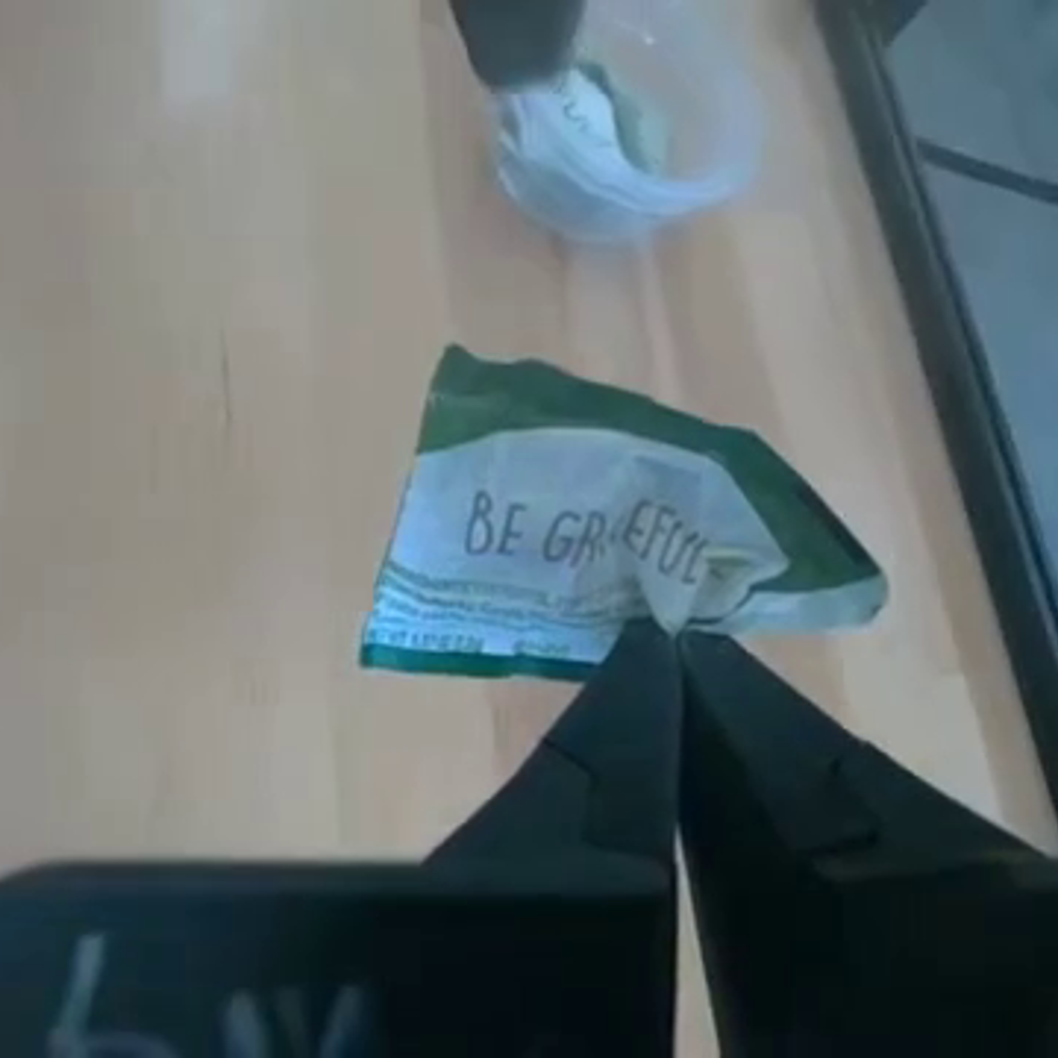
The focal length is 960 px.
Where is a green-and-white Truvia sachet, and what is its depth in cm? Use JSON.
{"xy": [603, 512], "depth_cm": 10.5}
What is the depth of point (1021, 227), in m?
2.517
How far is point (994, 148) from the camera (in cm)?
261.4
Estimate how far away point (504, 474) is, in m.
0.103
